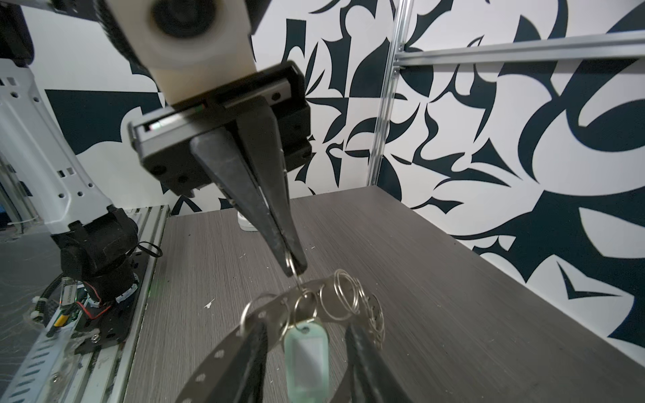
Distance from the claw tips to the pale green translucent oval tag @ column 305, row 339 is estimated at 9 millimeters.
